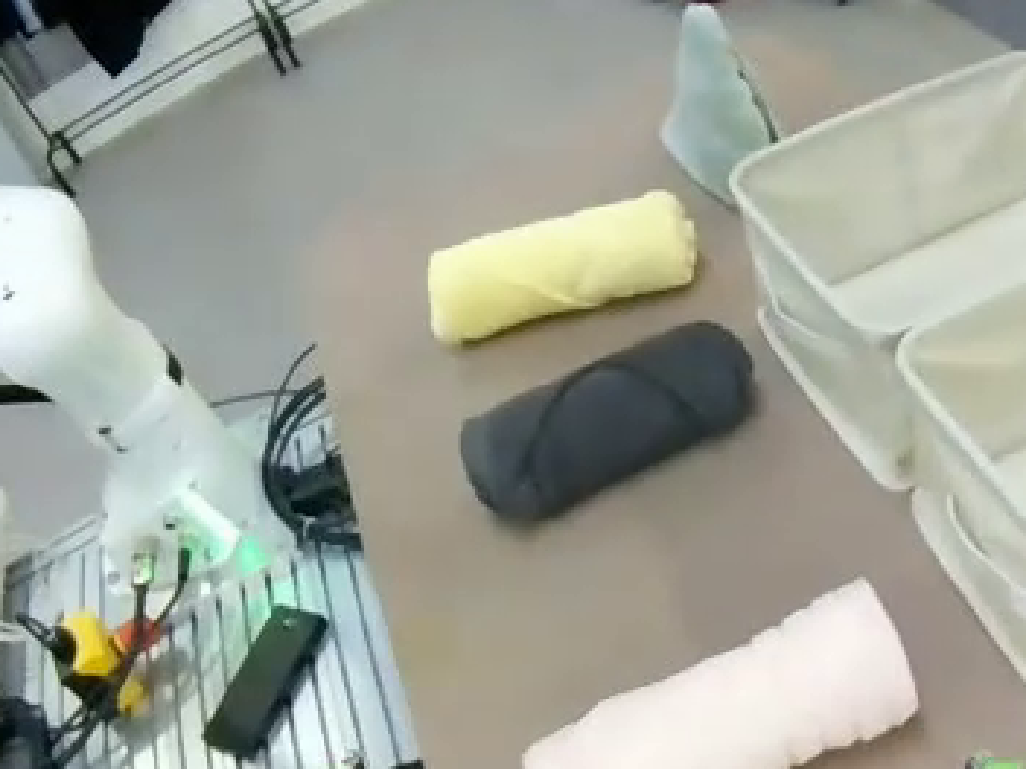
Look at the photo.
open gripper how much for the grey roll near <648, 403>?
3.2 in.
